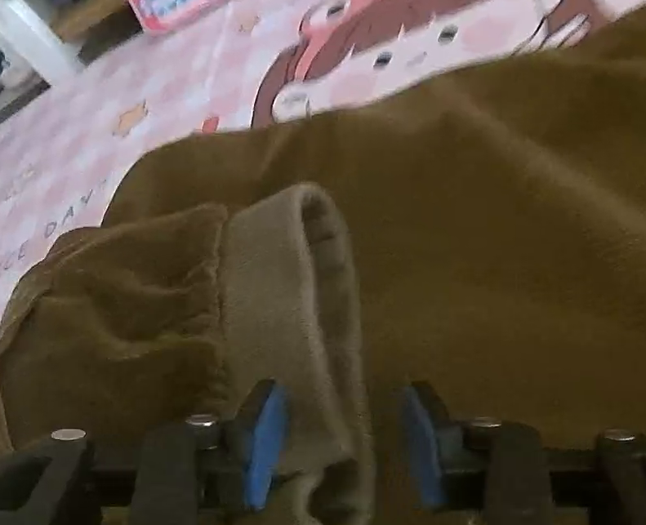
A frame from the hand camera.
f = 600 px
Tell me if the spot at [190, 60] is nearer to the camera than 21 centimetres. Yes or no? No
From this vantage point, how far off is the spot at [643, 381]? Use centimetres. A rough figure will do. 15
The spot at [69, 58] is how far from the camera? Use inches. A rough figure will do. 23
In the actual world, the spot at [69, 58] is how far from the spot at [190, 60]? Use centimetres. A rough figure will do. 23
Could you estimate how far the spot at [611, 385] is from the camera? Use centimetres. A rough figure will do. 15
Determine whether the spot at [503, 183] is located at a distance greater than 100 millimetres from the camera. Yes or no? Yes
